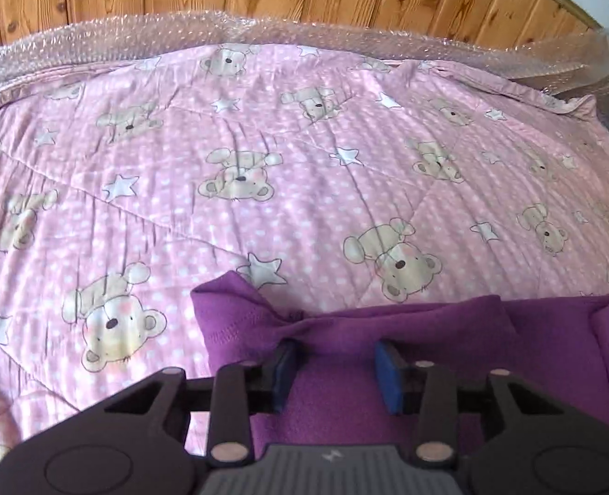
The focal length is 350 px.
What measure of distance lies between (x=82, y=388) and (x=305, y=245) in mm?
154

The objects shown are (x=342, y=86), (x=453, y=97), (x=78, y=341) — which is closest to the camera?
(x=78, y=341)

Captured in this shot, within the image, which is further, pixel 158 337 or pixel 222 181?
pixel 222 181

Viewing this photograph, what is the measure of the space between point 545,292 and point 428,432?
231mm

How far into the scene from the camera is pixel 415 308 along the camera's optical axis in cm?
18.8

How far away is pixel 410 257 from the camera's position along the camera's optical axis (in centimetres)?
22.1

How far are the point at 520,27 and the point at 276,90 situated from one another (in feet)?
1.391

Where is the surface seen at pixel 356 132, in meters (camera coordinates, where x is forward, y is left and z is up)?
(0.297, -0.045, 0.104)

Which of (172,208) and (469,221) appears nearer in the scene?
(172,208)

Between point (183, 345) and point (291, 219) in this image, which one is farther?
point (291, 219)

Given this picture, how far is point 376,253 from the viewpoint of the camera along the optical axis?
0.219 meters

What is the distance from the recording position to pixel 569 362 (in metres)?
0.167

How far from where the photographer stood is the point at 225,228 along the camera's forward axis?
0.212 meters

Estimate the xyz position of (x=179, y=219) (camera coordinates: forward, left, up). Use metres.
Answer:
(0.211, 0.080, 0.018)

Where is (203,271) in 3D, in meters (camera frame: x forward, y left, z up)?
(0.192, 0.058, -0.013)

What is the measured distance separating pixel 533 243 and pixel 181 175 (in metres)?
0.291

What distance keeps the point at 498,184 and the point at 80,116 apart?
1.329 ft

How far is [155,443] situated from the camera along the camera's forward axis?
5.7cm

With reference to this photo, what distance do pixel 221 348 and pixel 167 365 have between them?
3.5 cm

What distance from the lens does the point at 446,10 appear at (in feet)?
1.191

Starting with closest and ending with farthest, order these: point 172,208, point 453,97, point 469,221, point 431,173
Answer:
point 172,208 < point 469,221 < point 431,173 < point 453,97

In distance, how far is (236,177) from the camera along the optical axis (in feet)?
0.788

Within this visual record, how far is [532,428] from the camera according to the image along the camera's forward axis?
54 millimetres
